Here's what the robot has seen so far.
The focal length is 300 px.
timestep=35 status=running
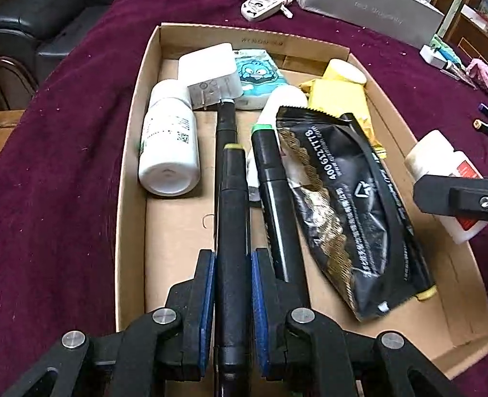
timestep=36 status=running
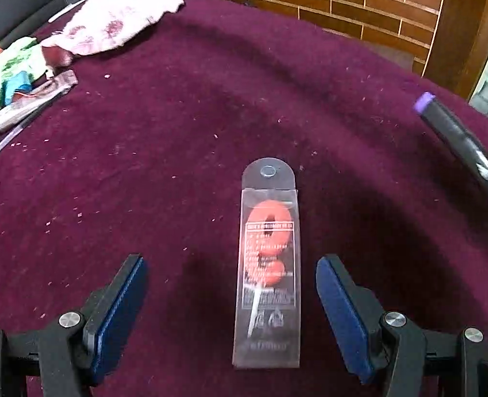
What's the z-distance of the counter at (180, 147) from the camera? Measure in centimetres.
18.6 cm from the camera.
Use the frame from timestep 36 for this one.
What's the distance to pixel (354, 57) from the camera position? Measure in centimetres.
About 20.4 cm.
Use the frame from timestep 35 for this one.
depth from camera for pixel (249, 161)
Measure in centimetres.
Its depth is about 16.8 cm.
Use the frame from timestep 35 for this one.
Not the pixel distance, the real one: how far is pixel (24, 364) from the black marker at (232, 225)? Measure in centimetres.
~12.4 cm
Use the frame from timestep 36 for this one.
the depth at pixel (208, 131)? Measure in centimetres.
Estimated at 18.9 cm.
